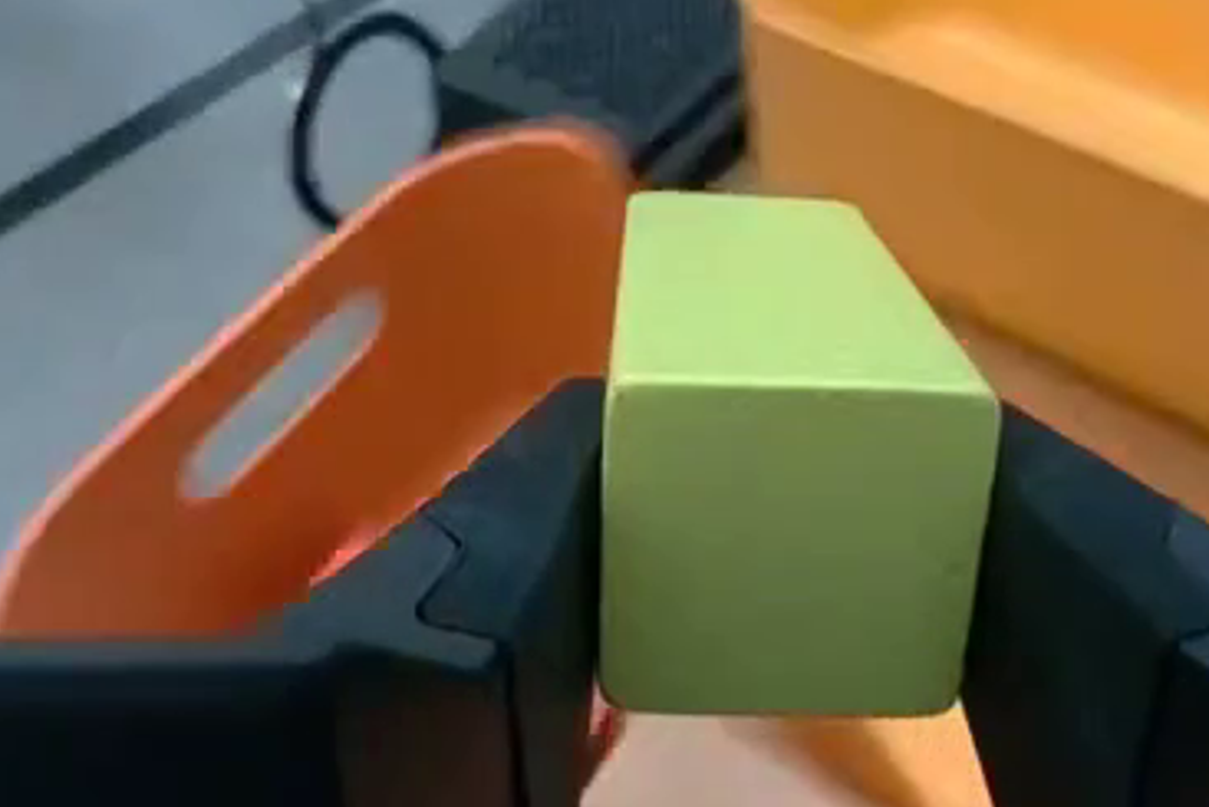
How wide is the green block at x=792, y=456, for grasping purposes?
The true width of the green block at x=792, y=456 is 3.0 cm.
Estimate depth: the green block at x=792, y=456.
The green block at x=792, y=456 has a depth from the camera of 8.1 cm.
